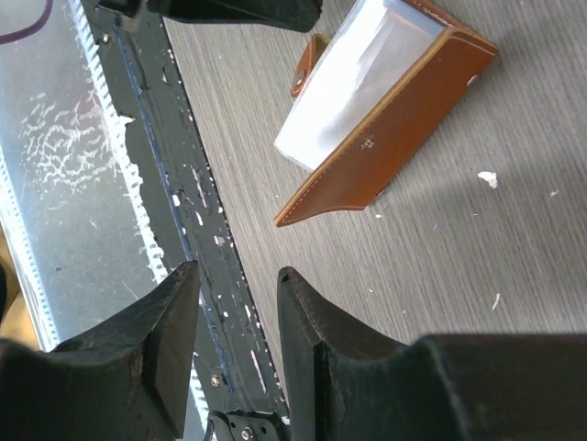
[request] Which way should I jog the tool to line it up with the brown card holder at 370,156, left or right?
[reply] Right
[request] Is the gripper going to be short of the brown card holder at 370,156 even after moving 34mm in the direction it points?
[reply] Yep
